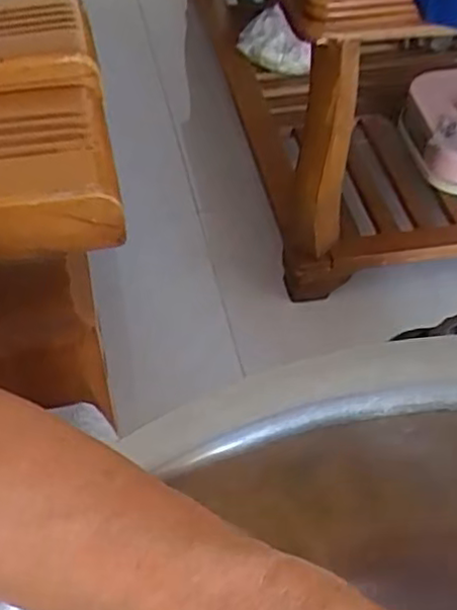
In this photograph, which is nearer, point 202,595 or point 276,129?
point 202,595

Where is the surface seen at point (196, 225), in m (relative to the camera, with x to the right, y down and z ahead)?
(-0.057, -0.138, 1.242)

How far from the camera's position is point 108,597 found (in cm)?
21.3

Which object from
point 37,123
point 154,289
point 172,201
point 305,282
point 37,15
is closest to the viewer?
point 37,123

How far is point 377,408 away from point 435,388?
0.077 ft

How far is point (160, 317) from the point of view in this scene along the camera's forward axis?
1426mm

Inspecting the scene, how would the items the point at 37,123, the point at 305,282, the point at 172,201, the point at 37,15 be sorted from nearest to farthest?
the point at 37,123, the point at 37,15, the point at 305,282, the point at 172,201

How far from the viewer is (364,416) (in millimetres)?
283

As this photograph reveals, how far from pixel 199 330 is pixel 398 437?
45.53 inches

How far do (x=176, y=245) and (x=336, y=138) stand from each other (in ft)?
1.684

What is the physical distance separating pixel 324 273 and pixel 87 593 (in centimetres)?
84.6

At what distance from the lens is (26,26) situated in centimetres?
46.7

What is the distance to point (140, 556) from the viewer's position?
0.211 metres

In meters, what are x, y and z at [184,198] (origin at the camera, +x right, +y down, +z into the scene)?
(-0.078, -0.185, 1.249)

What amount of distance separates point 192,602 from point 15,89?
0.341m

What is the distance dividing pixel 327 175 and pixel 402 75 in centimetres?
52.6

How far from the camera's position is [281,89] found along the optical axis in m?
1.264

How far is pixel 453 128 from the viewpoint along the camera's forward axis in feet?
3.409

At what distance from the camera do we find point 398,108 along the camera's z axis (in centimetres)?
117.3

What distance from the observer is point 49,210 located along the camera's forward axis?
36.8cm

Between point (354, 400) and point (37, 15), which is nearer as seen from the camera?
point (354, 400)

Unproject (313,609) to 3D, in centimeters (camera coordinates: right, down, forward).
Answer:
(2.6, 9.2, 20.3)

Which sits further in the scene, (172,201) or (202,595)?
(172,201)
